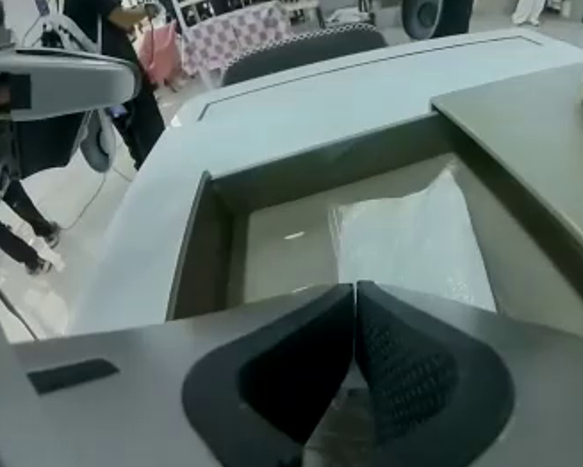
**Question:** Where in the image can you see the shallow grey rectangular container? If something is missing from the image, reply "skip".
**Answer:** (195, 216)

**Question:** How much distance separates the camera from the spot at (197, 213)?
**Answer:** 5.6 inches

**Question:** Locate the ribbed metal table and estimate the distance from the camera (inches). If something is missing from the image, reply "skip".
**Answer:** skip

